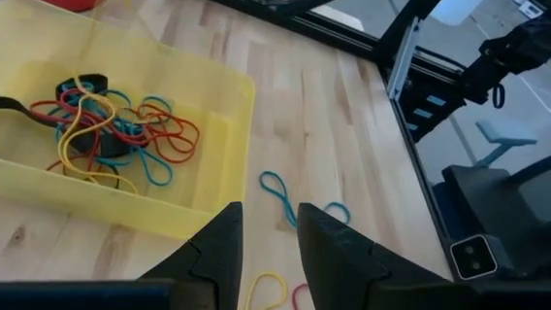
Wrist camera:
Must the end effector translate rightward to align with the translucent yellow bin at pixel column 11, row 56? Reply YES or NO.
NO
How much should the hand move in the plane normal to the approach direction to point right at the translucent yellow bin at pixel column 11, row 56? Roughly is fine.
left by 25 centimetres / up by 5 centimetres
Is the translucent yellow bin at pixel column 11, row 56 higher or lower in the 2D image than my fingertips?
higher
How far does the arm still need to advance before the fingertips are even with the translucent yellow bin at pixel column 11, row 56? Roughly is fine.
23 centimetres
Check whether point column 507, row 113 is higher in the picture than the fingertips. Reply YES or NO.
YES
